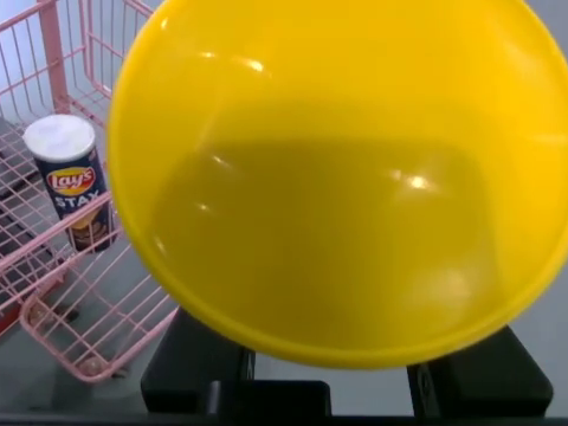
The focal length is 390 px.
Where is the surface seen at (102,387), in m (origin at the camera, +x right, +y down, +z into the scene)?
(-0.445, 0.427, 0.944)

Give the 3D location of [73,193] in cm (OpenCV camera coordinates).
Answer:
(-24.8, -2.2, 45.6)

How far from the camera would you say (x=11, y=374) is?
0.93 metres

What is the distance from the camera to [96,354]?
92.4 cm

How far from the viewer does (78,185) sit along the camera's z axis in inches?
17.75

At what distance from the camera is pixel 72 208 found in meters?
0.47

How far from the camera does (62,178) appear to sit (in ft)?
1.42

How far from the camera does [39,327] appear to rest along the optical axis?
935 mm

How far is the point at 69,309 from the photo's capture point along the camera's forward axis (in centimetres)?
97.3

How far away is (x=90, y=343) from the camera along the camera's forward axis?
94.8 centimetres

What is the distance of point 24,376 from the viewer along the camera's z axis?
0.93m
